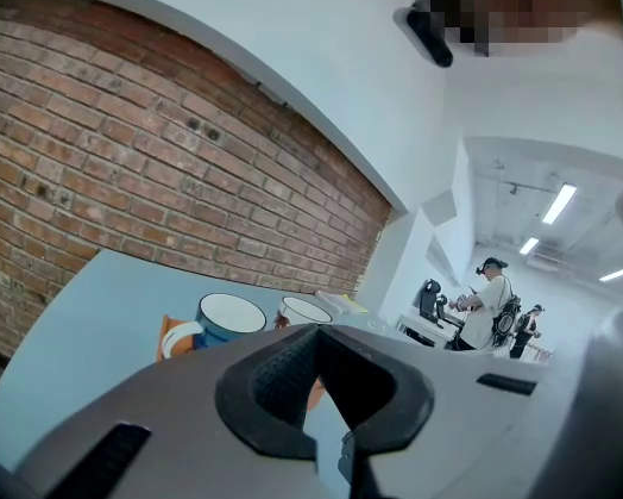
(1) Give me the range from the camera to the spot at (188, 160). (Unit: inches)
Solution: 17.1 in
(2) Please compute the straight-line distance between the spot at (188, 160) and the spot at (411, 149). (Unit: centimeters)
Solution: 106.6 cm
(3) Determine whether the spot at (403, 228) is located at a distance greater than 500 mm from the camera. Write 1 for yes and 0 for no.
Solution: 1
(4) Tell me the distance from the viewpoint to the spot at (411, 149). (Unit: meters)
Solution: 0.849 m
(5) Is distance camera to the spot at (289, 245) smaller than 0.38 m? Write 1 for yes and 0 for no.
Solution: 0
